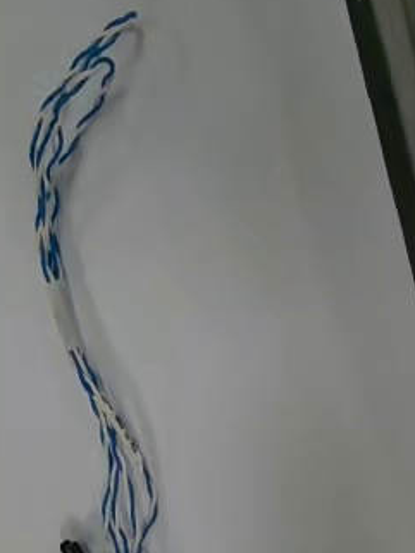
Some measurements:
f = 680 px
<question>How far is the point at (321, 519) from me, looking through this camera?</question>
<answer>around 18.6 cm</answer>
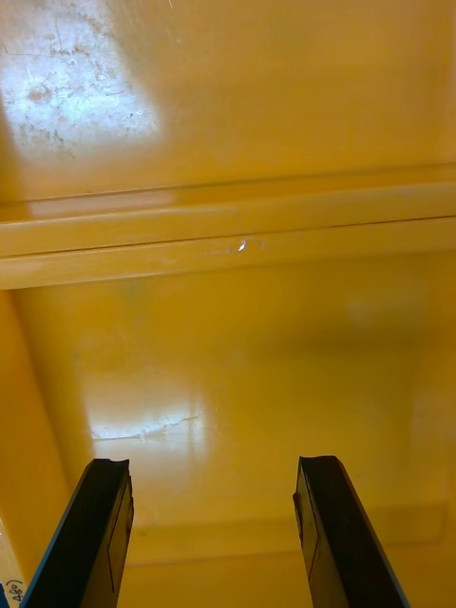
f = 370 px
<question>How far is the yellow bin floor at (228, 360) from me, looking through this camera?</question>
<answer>around 25.6 cm</answer>
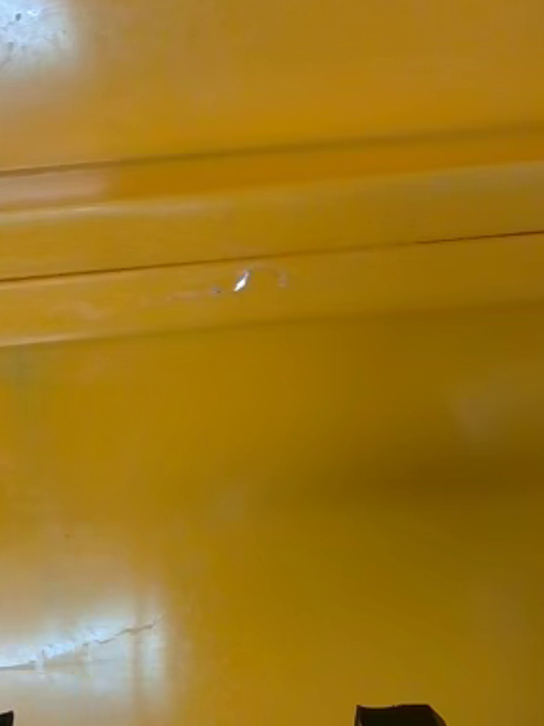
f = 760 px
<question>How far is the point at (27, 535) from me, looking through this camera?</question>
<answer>around 25.1 cm</answer>
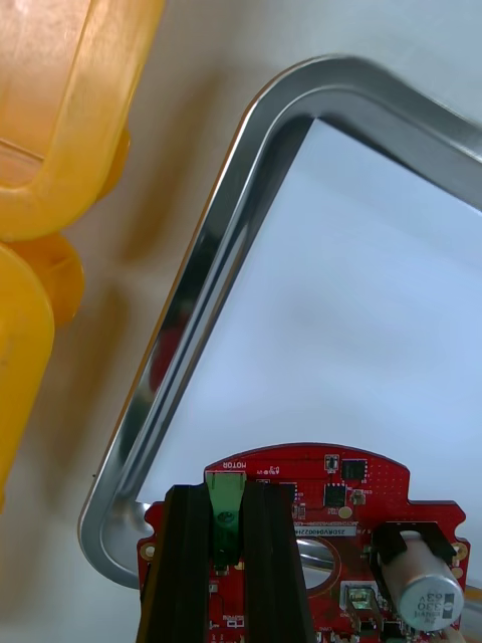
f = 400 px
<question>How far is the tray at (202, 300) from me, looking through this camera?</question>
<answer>around 16.4 cm</answer>
